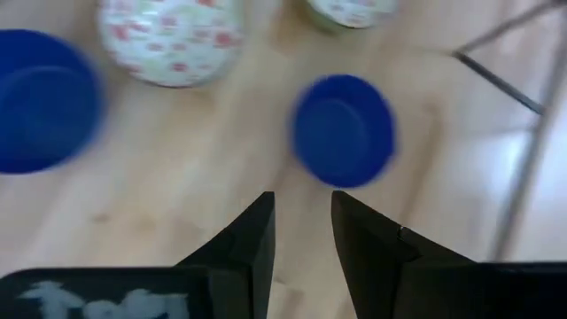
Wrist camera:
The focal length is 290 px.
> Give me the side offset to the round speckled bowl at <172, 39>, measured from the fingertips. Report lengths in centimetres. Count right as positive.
-11.4
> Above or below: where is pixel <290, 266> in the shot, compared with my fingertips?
below
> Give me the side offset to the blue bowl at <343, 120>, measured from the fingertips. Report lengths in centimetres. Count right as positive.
+6.2
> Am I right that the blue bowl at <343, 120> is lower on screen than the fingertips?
no
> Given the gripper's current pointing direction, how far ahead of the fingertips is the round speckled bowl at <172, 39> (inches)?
7.7
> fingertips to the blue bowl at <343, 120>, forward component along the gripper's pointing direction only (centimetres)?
24.6
